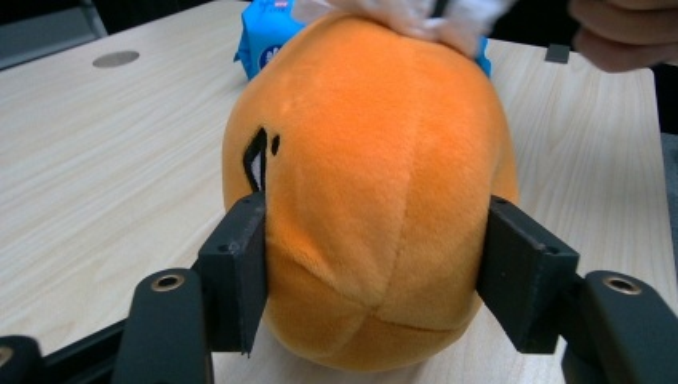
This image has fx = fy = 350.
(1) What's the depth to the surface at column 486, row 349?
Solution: 146 mm
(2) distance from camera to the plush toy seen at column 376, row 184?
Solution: 73 mm
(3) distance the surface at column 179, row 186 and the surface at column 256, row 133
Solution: 161 mm
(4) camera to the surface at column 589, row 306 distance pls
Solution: 63 mm
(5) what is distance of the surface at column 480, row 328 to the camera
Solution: 153 mm
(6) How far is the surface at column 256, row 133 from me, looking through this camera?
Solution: 91 mm
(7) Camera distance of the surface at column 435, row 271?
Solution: 77 mm
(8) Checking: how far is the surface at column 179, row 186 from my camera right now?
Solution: 228 mm
